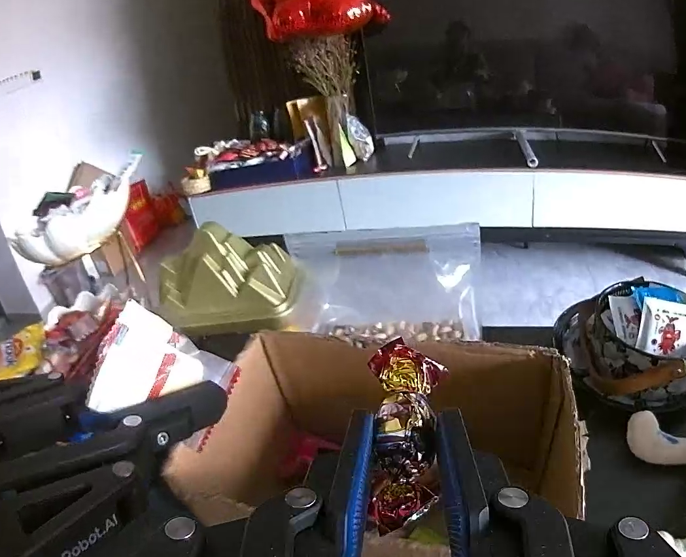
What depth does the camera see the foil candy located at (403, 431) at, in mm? 109 mm
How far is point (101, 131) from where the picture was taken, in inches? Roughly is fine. 83 in
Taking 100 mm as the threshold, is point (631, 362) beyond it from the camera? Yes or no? yes
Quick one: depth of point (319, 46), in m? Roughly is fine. 1.27 m
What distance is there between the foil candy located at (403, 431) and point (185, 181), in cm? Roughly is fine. 159 cm
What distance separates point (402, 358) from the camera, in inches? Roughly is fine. 5 in
